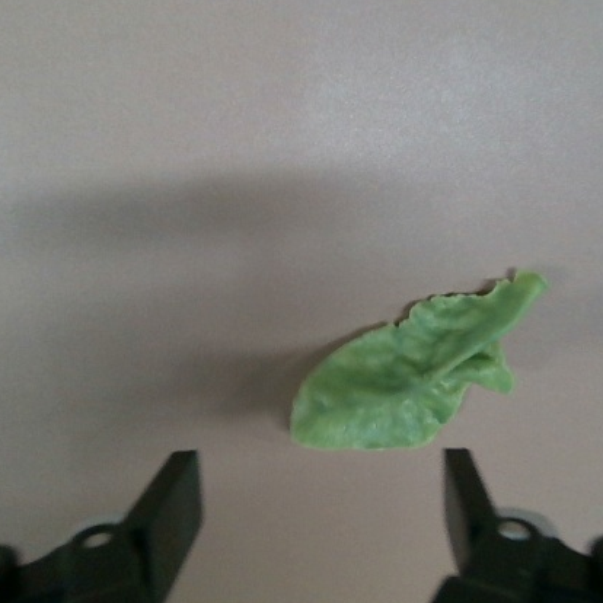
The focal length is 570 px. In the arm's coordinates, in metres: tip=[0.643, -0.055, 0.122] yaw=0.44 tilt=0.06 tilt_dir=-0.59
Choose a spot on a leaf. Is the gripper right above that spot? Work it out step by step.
Leaf: pixel (407, 385)
Spot straight below the gripper: (328, 340)
Offset right in the image ≈ 0.041 m
Offset up in the image ≈ -0.021 m
Image right, in the arm's axes = (cos(yaw), sin(yaw)) = (cos(0.44), sin(0.44)) = (0.905, 0.426)
Image up, in the arm's axes = (-sin(yaw), cos(yaw)) = (-0.426, 0.905)
Move = offset right × image right + offset up × image up = 0.041 × (0.905, 0.426) + (-0.021) × (-0.426, 0.905) = (0.046, -0.002) m
Goal = tip + move = (0.643, -0.055) + (0.046, -0.002) = (0.689, -0.057) m
Length of the move = √(0.046² + (-0.002)²) = 0.046 m
Lined up (within 0.02 m)? 0.046 ≥ 0.02, so no
